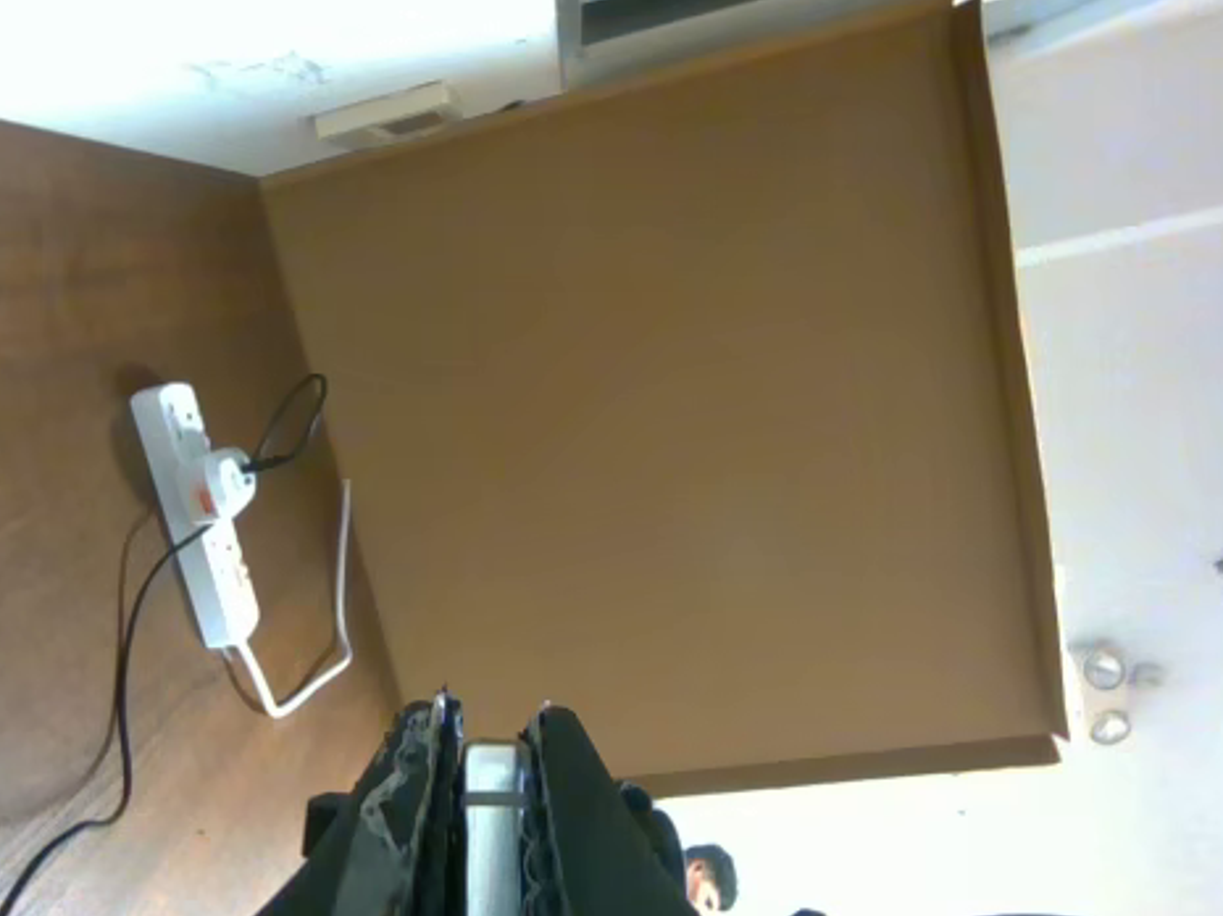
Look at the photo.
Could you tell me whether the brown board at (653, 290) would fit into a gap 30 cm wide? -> no
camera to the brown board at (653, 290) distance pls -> Close to 95.8 cm.
